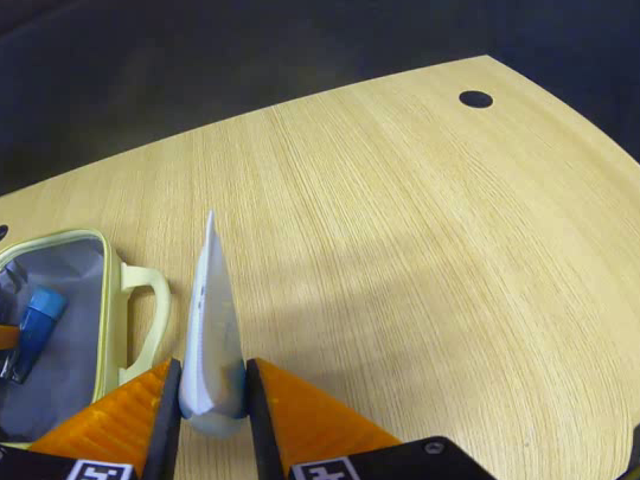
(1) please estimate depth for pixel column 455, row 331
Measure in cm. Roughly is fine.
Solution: Somewhere near 34 centimeters.
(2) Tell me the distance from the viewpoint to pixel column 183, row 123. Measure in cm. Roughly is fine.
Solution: Looks like 58 centimeters.
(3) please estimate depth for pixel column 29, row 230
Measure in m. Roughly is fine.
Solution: Around 0.51 meters.
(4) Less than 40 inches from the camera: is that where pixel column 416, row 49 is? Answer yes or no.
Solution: Yes.
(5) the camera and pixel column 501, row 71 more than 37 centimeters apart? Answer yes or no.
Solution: Yes.
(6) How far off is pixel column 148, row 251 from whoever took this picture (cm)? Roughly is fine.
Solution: Its depth is about 45 centimeters.
